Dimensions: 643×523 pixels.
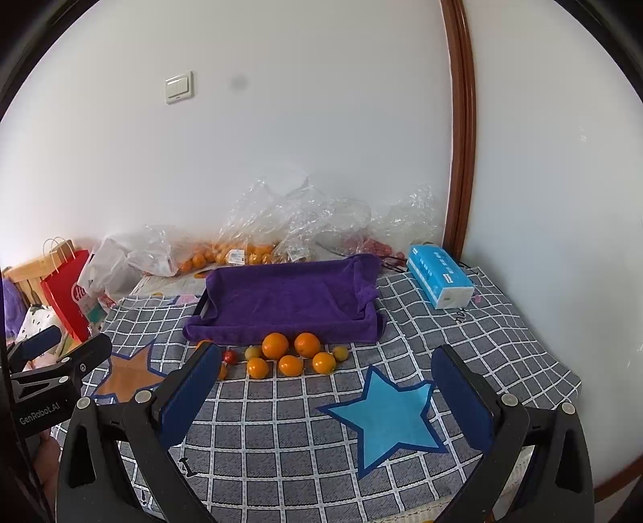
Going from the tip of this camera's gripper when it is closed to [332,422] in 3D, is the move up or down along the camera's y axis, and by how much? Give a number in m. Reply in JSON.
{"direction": "down", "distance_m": 0.148}

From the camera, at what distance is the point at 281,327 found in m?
0.38

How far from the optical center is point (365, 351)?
37.7cm

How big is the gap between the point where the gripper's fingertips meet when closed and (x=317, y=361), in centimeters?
22.9

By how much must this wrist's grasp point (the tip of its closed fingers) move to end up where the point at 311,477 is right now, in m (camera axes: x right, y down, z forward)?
(-0.018, 0.194, 0.082)

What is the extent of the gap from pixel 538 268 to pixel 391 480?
50.0 centimetres

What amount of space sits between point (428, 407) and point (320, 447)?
0.488 feet

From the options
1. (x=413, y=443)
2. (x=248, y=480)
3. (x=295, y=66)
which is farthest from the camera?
(x=295, y=66)

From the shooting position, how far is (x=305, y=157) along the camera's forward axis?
1.965 ft

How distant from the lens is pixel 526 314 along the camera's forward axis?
43.3 centimetres

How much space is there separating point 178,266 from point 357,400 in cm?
55.0

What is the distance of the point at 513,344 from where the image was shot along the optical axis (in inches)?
13.37

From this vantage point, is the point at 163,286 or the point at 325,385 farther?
the point at 163,286

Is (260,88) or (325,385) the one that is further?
(260,88)

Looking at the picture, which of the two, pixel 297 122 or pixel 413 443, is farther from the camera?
pixel 297 122

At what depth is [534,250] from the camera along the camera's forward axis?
0.40 metres

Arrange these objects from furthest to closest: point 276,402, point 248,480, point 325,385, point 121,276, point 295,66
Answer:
point 121,276
point 295,66
point 325,385
point 276,402
point 248,480

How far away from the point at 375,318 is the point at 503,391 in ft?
0.80

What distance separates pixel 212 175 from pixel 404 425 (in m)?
0.70

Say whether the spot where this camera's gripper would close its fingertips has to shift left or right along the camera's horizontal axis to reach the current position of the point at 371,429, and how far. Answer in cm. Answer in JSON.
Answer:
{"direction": "right", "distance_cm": 5.4}

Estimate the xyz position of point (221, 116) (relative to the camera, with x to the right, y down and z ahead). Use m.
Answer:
(-0.276, -0.413, 0.513)

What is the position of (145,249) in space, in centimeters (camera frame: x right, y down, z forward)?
(-43.6, -5.9, 48.0)

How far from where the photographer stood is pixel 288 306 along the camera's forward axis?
0.47 meters

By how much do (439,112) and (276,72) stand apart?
0.46m

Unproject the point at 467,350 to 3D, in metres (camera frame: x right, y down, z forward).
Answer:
(0.233, 0.127, 0.350)

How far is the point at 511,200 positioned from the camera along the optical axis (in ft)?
1.50

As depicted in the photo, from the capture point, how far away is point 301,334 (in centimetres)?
37.1
